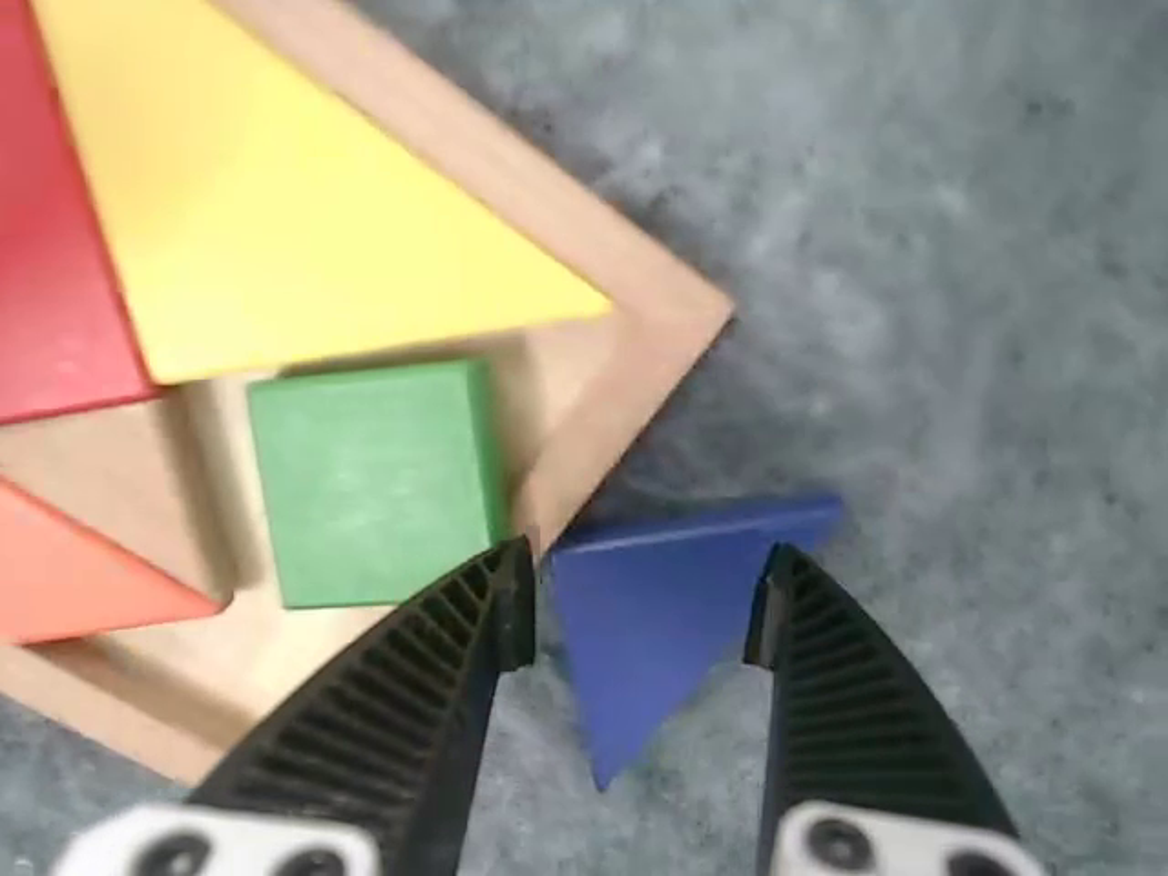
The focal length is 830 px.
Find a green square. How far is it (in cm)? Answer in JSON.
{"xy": [373, 480], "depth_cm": 12.8}
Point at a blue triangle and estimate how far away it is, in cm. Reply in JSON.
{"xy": [661, 594], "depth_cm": 14.1}
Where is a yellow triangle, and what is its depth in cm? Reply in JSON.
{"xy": [292, 199], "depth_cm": 11.7}
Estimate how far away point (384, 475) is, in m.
0.13
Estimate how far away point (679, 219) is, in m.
0.13
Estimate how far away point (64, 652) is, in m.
0.14
